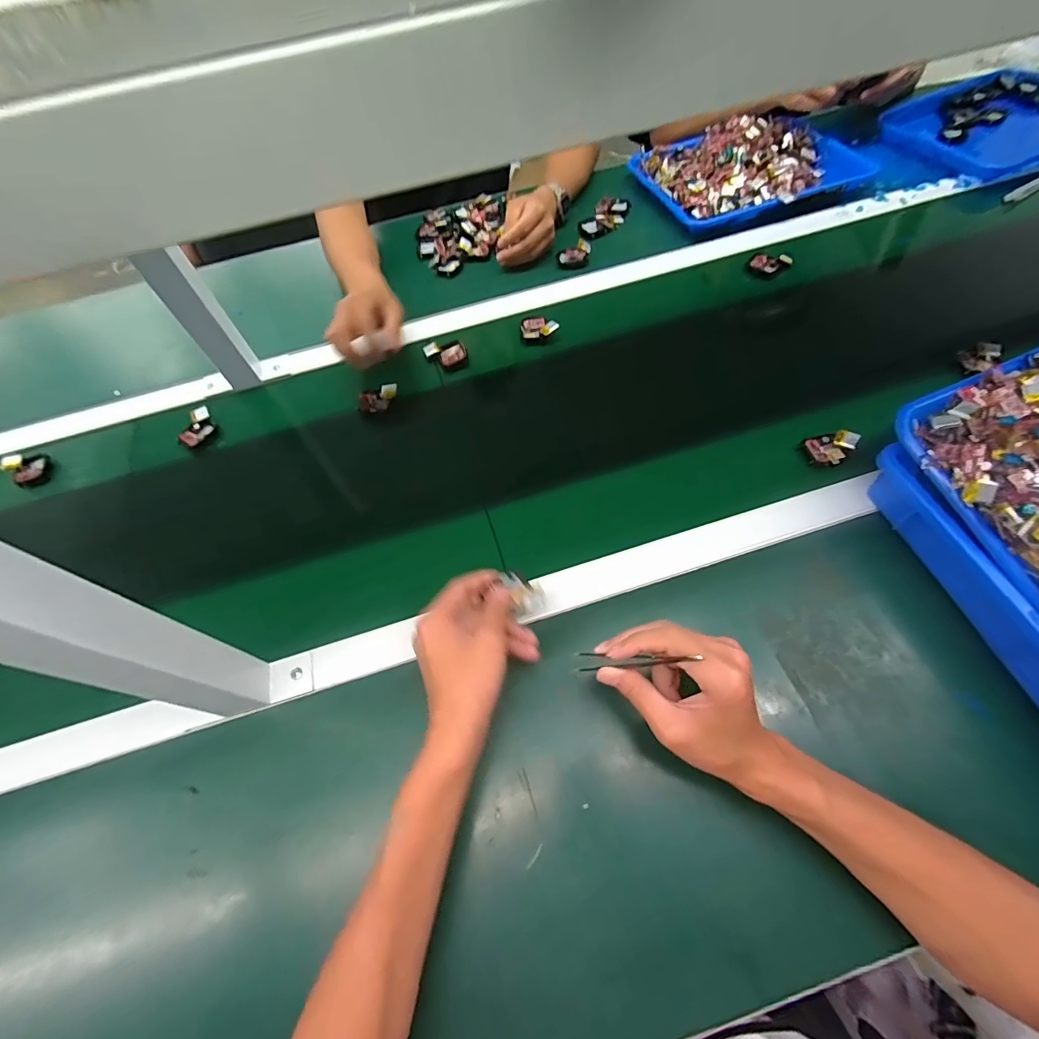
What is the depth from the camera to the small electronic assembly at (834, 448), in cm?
52.4
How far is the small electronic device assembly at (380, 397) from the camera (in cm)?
61.7
